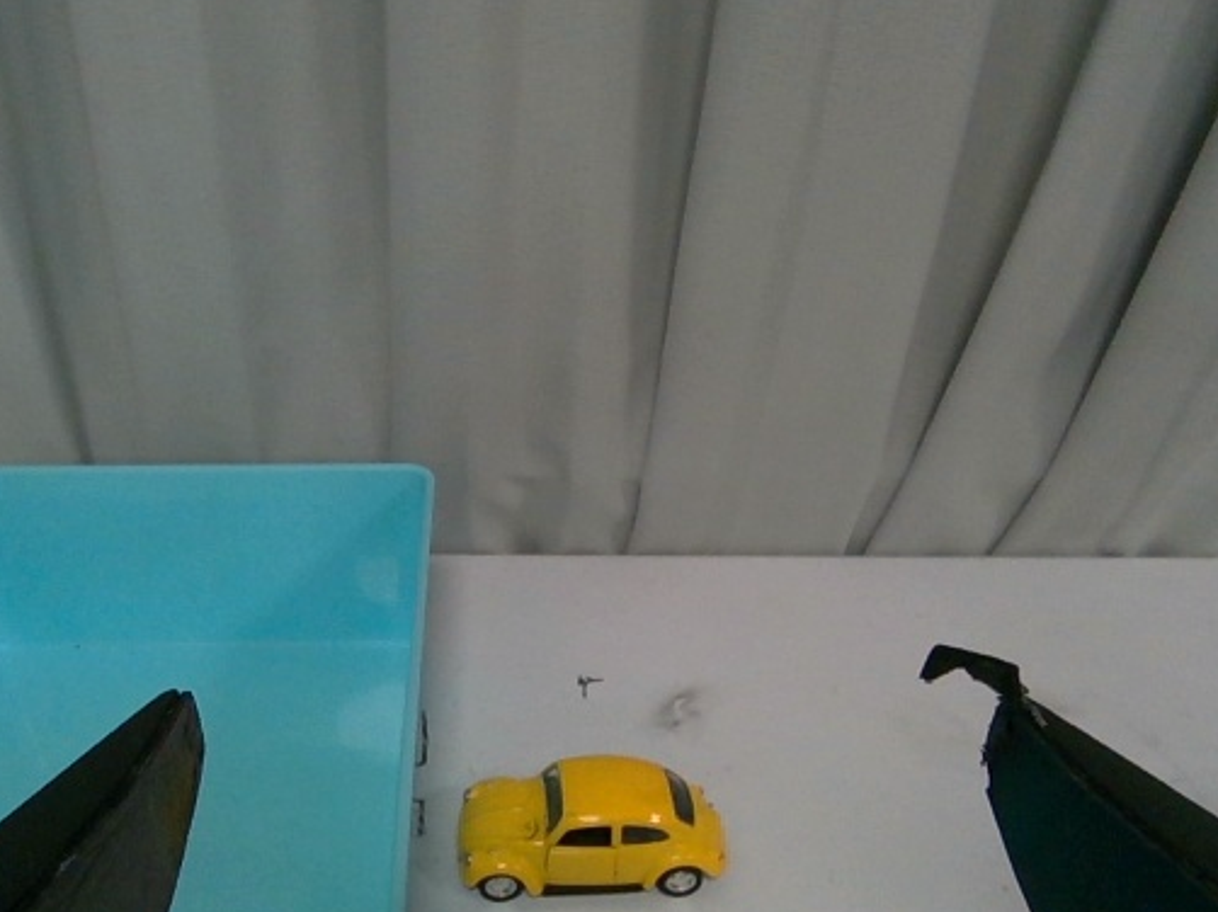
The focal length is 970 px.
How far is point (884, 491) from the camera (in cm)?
54.8
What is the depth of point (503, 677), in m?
0.49
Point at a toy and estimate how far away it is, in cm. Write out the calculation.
Location: (602, 821)
Edges: (458, 830), (723, 823)
Apparent size = √((723 − 458)² + (830 − 823)²) = 265 px
True size ≈ 10.5 cm
Distance from the camera = focal length × true size / apparent size = 970 × 10.5 / 265 = 38.4 cm
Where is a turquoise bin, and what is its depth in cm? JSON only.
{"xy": [15, 607], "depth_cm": 48.9}
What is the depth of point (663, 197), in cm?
45.1
